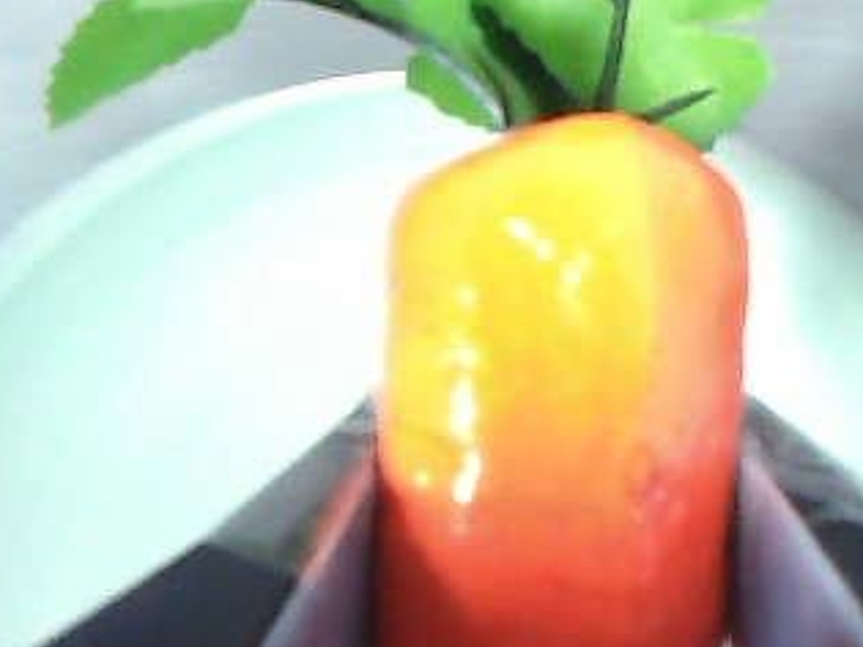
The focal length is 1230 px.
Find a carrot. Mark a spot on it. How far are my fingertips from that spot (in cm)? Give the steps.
Where the fingertips would meet: pixel (557, 428), depth ~ 13.4 cm
Carrot: pixel (565, 357), depth ~ 10.2 cm
Forward = object depth - fingertip depth = 10.2 - 13.4 = -3.2 cm
Right of the fingertips ~ 0.1 cm
Down from the fingertips ~ -1.2 cm
Straight-line distance = sqrt(forward**2 + right**2 + down**2) = sqrt((-3.2)**2 + 0.1**2 + (-1.2)**2) = 3.4 cm
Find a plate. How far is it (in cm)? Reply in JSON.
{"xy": [173, 324], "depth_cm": 25.1}
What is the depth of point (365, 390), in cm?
23.9
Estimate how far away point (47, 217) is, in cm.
26.7
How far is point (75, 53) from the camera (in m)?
0.127
